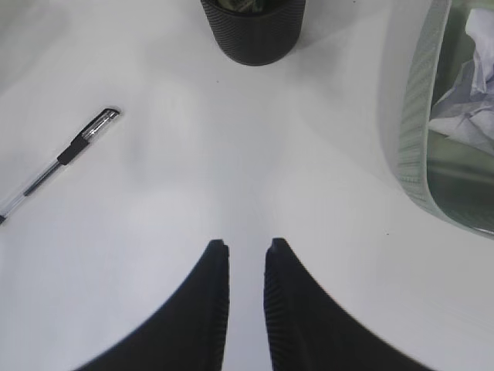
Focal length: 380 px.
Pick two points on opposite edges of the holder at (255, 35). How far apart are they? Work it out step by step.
True size: about 7.2 cm
Opposite edges: (213, 33), (300, 33)
Size in pixels = 300 - 213 = 87 px
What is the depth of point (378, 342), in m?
0.067
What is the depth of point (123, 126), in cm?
34.2
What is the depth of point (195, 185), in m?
0.336
